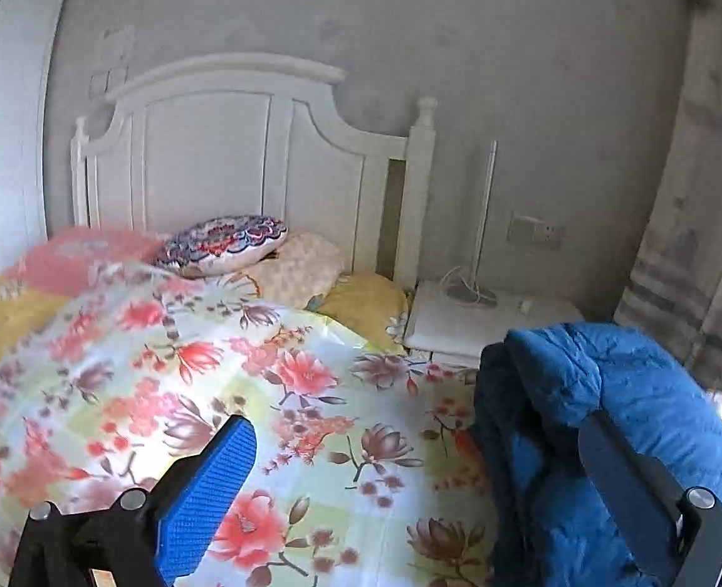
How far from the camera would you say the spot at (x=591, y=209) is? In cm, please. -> about 104.4 cm
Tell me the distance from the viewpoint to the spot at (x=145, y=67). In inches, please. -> about 44.9 in
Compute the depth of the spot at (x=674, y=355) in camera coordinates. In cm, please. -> about 74.9 cm
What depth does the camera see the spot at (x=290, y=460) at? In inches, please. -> about 13.5 in
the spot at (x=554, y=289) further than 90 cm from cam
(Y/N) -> Y
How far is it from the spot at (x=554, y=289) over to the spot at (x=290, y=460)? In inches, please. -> about 43.3 in
